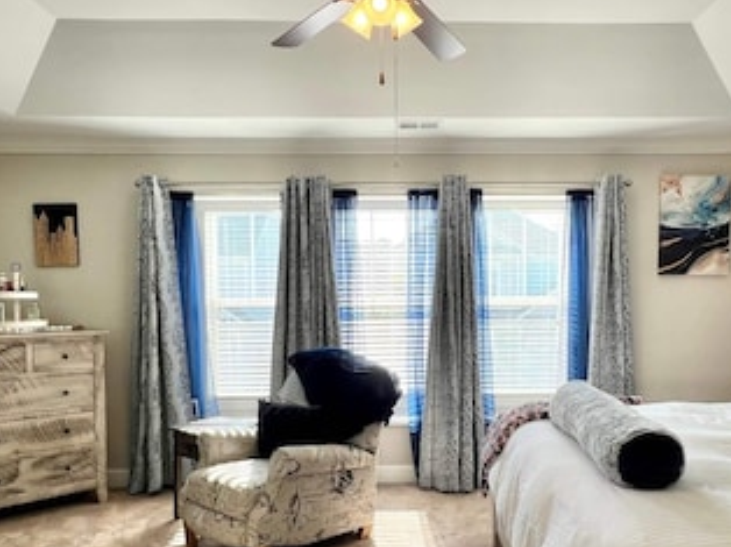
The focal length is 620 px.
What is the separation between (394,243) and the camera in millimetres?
4292

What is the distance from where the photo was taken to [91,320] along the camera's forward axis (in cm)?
443

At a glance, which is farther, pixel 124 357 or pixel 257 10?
pixel 124 357

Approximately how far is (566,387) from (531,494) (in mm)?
634

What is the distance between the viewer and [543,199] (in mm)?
4220

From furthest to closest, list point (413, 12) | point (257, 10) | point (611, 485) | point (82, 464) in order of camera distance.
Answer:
1. point (82, 464)
2. point (257, 10)
3. point (413, 12)
4. point (611, 485)

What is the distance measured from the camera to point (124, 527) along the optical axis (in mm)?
3553

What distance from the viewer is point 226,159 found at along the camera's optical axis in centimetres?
439

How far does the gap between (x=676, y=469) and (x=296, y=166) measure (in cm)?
331

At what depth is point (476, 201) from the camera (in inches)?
166

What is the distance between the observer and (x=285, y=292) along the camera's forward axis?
4.19 m

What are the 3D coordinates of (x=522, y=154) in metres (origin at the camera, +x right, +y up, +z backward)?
(1.10, 0.80, -4.22)

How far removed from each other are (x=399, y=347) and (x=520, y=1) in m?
2.26

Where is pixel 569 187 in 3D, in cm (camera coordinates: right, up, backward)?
(141, 58, -417)

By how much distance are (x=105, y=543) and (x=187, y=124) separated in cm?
242

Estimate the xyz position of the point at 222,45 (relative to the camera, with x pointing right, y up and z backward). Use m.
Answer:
(-0.73, 1.19, -3.52)

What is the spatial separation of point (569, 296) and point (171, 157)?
2871 mm

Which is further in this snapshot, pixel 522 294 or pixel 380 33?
pixel 522 294

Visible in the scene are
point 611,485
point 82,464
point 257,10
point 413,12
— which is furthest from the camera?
point 82,464

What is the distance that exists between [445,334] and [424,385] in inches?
15.2

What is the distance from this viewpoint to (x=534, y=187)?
421 centimetres

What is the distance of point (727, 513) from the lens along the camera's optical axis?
1393 millimetres

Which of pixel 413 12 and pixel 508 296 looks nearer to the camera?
pixel 413 12
